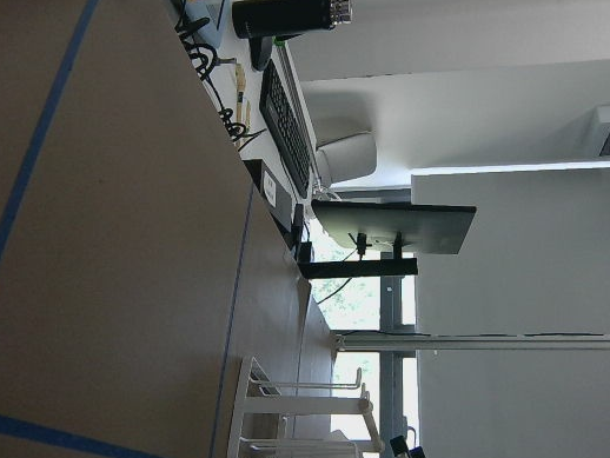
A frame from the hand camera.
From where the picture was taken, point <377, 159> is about 113.9 in away.
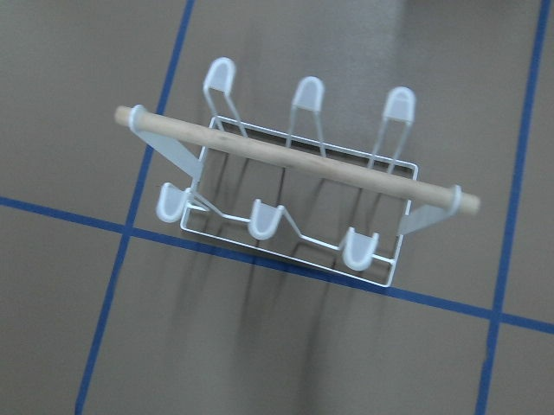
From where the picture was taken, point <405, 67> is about 17.5 in away.
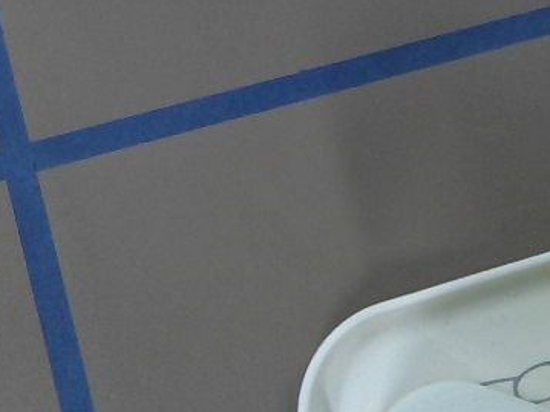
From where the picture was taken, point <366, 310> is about 8.9 in away.
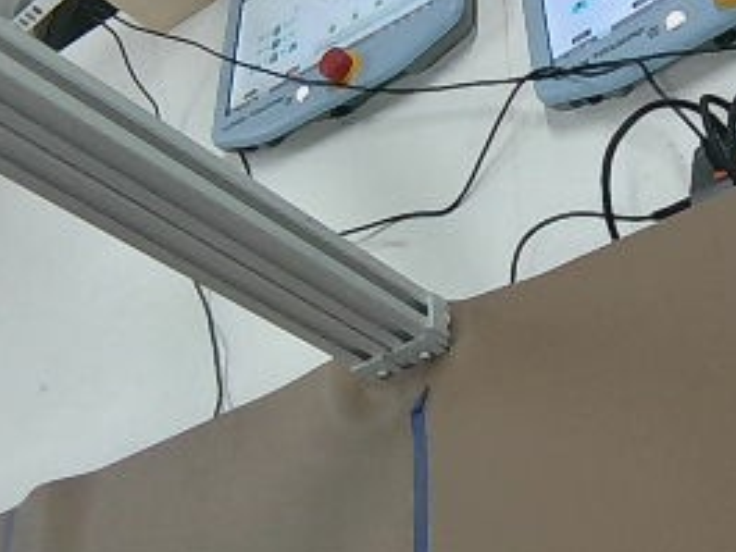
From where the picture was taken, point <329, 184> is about 43.9 in away.
